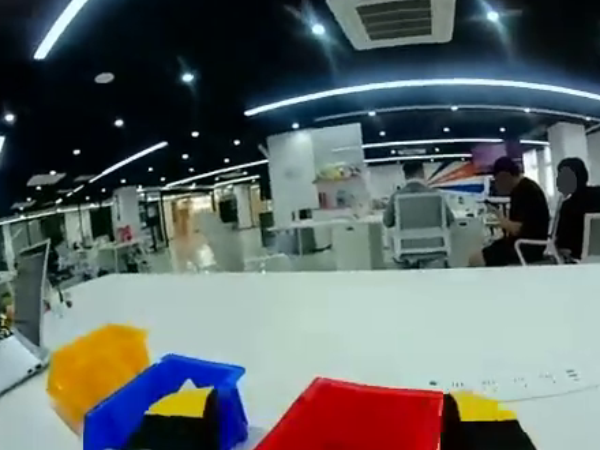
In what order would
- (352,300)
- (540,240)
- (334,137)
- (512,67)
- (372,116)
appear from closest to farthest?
(352,300), (540,240), (512,67), (334,137), (372,116)

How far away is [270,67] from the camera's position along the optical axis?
2.970 m

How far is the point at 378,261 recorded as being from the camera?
319.6 cm

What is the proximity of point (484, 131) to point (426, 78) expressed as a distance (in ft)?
7.934

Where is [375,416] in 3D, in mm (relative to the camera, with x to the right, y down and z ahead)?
(57, 149, 182)

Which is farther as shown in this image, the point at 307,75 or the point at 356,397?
the point at 307,75

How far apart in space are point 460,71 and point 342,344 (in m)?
3.877

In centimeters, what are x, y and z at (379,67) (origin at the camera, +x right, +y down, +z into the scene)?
(91.0, -196.7, 305.2)

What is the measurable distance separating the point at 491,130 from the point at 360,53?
361.2 centimetres

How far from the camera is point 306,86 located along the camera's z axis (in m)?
3.528

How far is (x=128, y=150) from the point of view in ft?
14.370

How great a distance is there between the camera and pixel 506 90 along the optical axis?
328.9 cm

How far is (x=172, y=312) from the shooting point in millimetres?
679

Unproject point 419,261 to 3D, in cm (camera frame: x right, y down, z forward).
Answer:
(105.2, 30.6, 236.8)

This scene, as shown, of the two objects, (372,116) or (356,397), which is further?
(372,116)

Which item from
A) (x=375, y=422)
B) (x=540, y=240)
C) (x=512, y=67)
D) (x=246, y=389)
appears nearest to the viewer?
(x=375, y=422)

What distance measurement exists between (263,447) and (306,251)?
4.382m

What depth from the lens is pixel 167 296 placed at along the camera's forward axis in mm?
842

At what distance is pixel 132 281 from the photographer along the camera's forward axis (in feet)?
3.782

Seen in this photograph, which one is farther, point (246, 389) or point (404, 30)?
point (404, 30)

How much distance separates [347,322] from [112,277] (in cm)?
138.9

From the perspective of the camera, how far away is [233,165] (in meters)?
4.765

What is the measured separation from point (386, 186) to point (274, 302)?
15.634 feet
